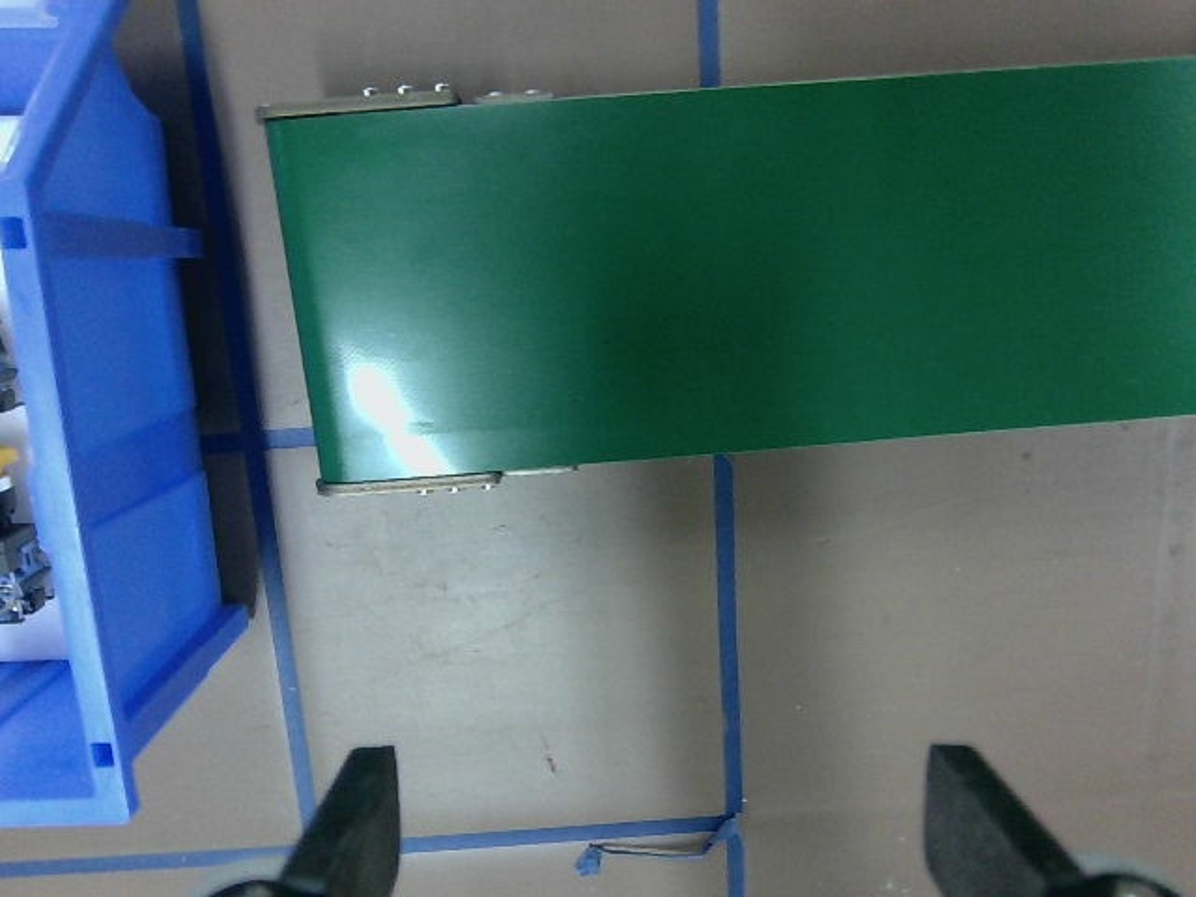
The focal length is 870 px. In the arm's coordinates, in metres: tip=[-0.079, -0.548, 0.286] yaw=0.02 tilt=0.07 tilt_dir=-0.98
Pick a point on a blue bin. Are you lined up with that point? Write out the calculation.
Blue bin: pixel (88, 242)
Going straight down, the gripper lands at: (610, 467)
Error right in the picture ≈ -0.197 m
Error up in the picture ≈ 0.110 m
Picture right, in the arm's axes = (cos(yaw), sin(yaw)) = (cos(0.02), sin(0.02)) = (1.000, 0.020)
Picture up, in the arm's axes = (-sin(yaw), cos(yaw)) = (-0.020, 1.000)
Move = error right × picture right + error up × picture up = -0.197 × (1.000, 0.020) + 0.110 × (-0.020, 1.000) = (-0.199, 0.106) m
New position = tip + move = (-0.079, -0.548) + (-0.199, 0.106) = (-0.278, -0.442) m
Length of the move = √((-0.199)² + 0.106²) = 0.225 m
Lined up (within 0.02 m)? 0.225 ≥ 0.02, so no
